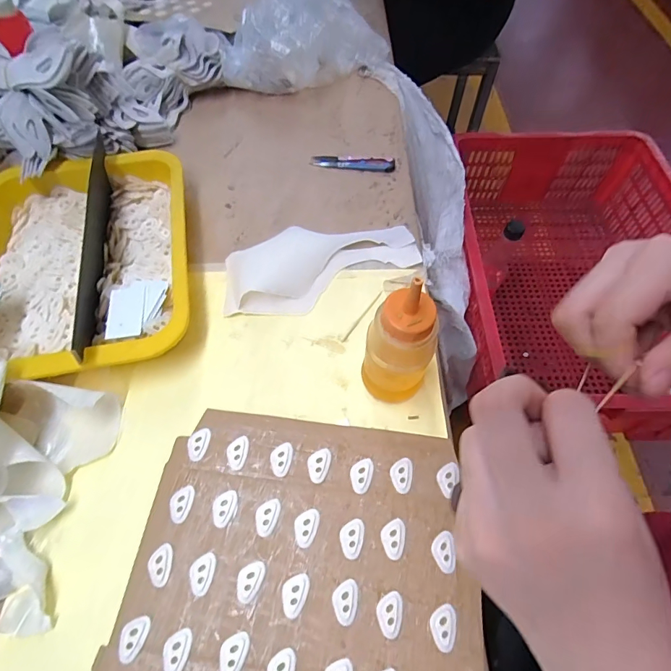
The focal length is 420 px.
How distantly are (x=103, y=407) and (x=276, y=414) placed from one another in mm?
141

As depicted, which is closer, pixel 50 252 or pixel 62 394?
pixel 62 394

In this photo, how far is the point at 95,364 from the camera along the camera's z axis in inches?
12.76

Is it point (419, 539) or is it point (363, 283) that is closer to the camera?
point (419, 539)

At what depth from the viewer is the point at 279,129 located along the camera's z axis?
1.704 feet

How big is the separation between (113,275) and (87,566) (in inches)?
9.62

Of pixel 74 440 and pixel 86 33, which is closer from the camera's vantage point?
pixel 74 440

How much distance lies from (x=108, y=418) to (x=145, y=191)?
24.6 cm

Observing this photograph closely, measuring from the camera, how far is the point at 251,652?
0.265 m

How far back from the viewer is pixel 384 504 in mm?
308

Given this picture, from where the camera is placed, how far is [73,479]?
1.036 feet

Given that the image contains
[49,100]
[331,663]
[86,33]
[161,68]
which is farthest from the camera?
[86,33]

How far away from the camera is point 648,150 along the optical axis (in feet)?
2.700

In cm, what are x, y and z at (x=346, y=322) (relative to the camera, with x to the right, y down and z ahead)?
(1.0, -1.2, 38.6)

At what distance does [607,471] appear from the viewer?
0.478 feet

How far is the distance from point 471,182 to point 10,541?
95.9 cm

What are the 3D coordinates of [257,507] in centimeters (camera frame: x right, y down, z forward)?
(-5.8, 12.6, 30.5)

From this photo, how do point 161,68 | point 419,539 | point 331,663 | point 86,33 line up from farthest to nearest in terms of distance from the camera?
point 86,33
point 161,68
point 419,539
point 331,663

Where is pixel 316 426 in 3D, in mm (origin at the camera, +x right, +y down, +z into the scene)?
(-16, 74, 336)

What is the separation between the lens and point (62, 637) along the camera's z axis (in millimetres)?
267

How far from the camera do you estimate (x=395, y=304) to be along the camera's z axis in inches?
10.76

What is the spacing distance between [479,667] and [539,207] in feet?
3.105

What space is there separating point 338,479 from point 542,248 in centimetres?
80.9
